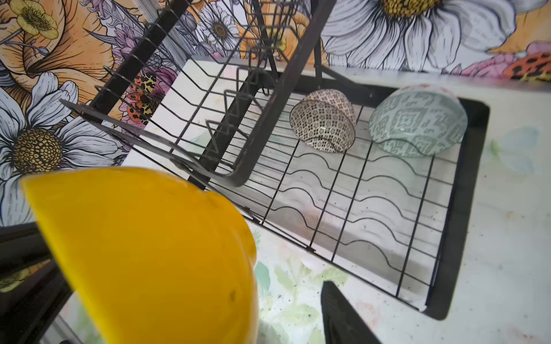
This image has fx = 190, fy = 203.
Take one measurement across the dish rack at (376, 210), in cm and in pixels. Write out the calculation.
Real span ≈ 44.3 cm
Edge pixels: (147, 28), (470, 211)
Span in pixels = √((470 - 147)² + (211 - 28)²) = 371 px
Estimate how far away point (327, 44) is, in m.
0.44
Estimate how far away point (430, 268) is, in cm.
26.8
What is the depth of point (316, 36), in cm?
16.2
